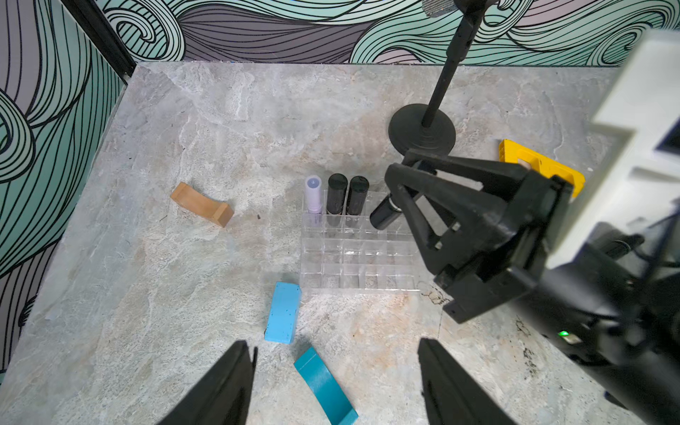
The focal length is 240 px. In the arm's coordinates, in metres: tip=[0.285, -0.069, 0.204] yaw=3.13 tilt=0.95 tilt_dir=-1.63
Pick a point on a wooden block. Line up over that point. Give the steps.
Wooden block: at (213, 210)
Going straight down, the gripper lands at: (326, 350)
Offset right in the image ≈ -0.153 m
Offset up in the image ≈ 0.155 m
Image right, in the arm's axes = (cos(yaw), sin(yaw)) = (cos(3.13), sin(3.13)) = (-1.000, 0.012)
Image up, in the arm's axes = (-sin(yaw), cos(yaw)) = (-0.012, -1.000)
Move = offset right * image right + offset up * image up = -0.153 * (-1.000, 0.012) + 0.155 * (-0.012, -1.000) = (0.151, -0.157) m
Target = tip + move = (0.285, -0.069) + (0.151, -0.157) = (0.436, -0.226) m
Length of the move = sqrt(0.151^2 + (-0.157)^2) = 0.218 m
Lined up to begin with (within 0.02 m)? 0.218 >= 0.02, so no
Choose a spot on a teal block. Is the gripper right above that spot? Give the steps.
Teal block: at (338, 409)
Going straight down, the gripper lands at: (326, 350)
Offset right in the image ≈ 0.012 m
Offset up in the image ≈ -0.050 m
Image right, in the arm's axes = (cos(yaw), sin(yaw)) = (cos(3.13), sin(3.13)) = (-1.000, 0.012)
Image up, in the arm's axes = (-sin(yaw), cos(yaw)) = (-0.012, -1.000)
Move = offset right * image right + offset up * image up = 0.012 * (-1.000, 0.012) + (-0.050) * (-0.012, -1.000) = (-0.011, 0.050) m
Target = tip + move = (0.285, -0.069) + (-0.011, 0.050) = (0.274, -0.019) m
Length of the move = sqrt((-0.011)^2 + 0.050^2) = 0.051 m
Lined up (within 0.02 m)? 0.051 >= 0.02, so no
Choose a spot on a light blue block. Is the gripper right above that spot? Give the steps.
Light blue block: at (279, 332)
Going straight down, the gripper lands at: (326, 350)
Offset right in the image ≈ -0.050 m
Offset up in the image ≈ 0.015 m
Image right, in the arm's axes = (cos(yaw), sin(yaw)) = (cos(3.13), sin(3.13)) = (-1.000, 0.012)
Image up, in the arm's axes = (-sin(yaw), cos(yaw)) = (-0.012, -1.000)
Move = offset right * image right + offset up * image up = -0.050 * (-1.000, 0.012) + 0.015 * (-0.012, -1.000) = (0.050, -0.016) m
Target = tip + move = (0.285, -0.069) + (0.050, -0.016) = (0.335, -0.085) m
Length of the move = sqrt(0.050^2 + (-0.016)^2) = 0.052 m
Lined up (within 0.02 m)? 0.052 >= 0.02, so no
